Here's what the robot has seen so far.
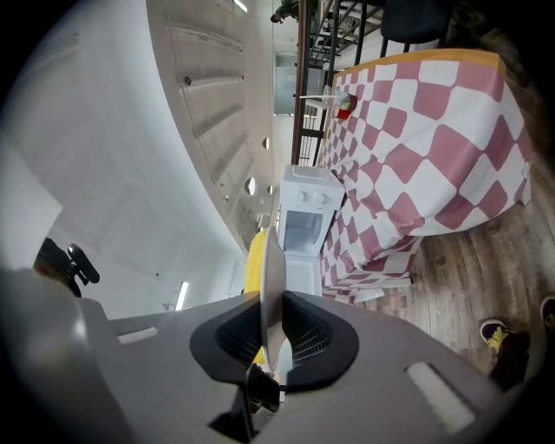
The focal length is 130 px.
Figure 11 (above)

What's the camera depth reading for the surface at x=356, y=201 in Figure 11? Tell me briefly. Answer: Looks like 0.38 m.
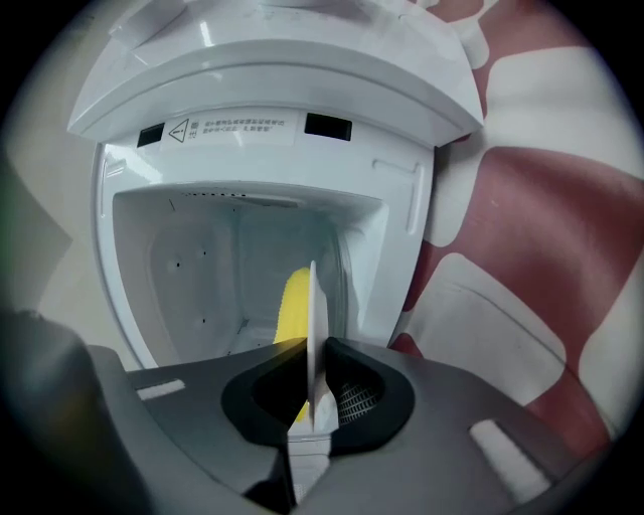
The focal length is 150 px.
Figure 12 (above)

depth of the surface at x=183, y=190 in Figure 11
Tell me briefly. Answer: Close to 1.69 m.
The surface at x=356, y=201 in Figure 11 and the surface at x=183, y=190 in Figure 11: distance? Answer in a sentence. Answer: I get 2.17 m.
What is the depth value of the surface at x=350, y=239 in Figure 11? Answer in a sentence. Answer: It's 0.40 m away.
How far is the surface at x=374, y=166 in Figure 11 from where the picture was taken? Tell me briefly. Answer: Somewhere near 0.29 m.
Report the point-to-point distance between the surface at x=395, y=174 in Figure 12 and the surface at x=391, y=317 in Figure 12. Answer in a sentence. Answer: It's about 0.09 m.
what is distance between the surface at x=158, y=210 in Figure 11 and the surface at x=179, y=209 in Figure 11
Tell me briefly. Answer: About 0.68 m.
